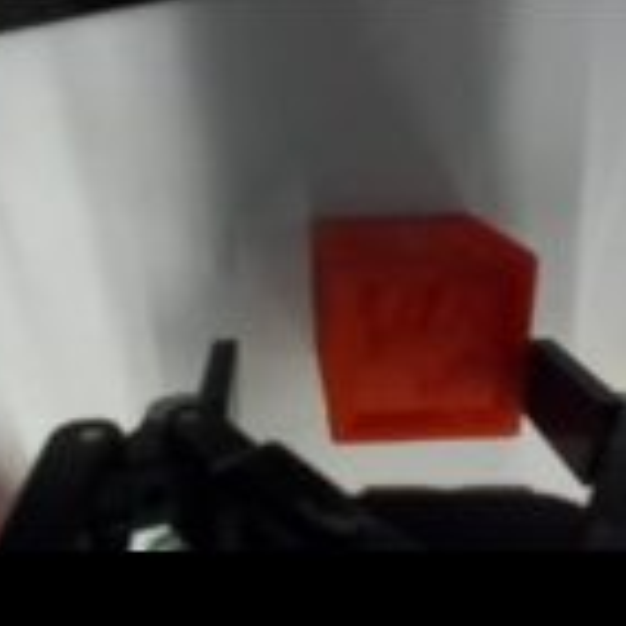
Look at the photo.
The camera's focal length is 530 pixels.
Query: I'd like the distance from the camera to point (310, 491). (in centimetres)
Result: The camera is 8 cm from point (310, 491).
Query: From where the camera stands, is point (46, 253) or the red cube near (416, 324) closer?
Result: It's the red cube near (416, 324).
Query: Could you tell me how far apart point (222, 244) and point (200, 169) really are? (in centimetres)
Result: Roughly 3 cm in a straight line.
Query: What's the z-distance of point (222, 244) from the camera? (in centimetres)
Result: Estimated at 19 cm.
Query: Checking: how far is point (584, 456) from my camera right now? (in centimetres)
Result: Roughly 13 cm from the viewpoint.
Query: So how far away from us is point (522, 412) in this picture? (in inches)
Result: Approximately 6 in.
